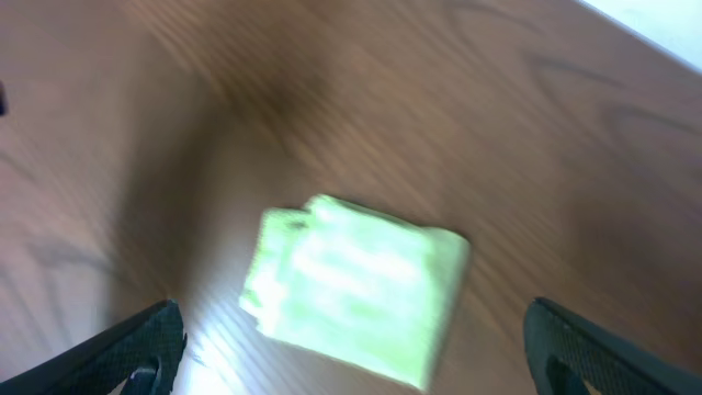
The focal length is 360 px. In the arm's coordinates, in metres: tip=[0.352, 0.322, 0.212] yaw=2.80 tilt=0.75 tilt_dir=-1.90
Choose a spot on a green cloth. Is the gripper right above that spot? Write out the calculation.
Green cloth: at (354, 279)
Where the gripper would land: (353, 317)
Error right in the image ≈ 0.001 m
Error up in the image ≈ 0.029 m
Image right, in the arm's axes = (cos(yaw), sin(yaw)) = (cos(2.80), sin(2.80)) = (-0.942, 0.335)
Image up, in the arm's axes = (-sin(yaw), cos(yaw)) = (-0.335, -0.942)
Move = error right × image right + error up × image up = 0.001 × (-0.942, 0.335) + 0.029 × (-0.335, -0.942) = (-0.011, -0.027) m
New position = tip + move = (0.352, 0.322) + (-0.011, -0.027) = (0.341, 0.295) m
Length of the move = √((-0.011)² + (-0.027)²) = 0.029 m
Lined up (within 0.02 m)? 0.029 ≥ 0.02, so no
